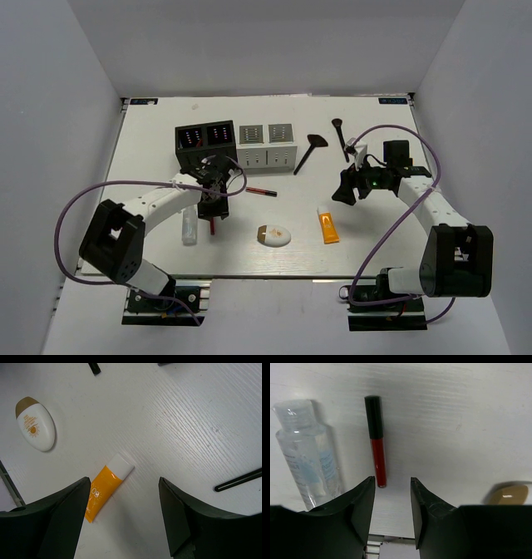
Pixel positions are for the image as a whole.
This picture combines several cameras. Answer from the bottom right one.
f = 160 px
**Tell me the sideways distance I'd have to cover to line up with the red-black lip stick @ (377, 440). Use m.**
left by 0.015 metres

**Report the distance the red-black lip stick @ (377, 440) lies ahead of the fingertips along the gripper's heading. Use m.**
0.034 metres

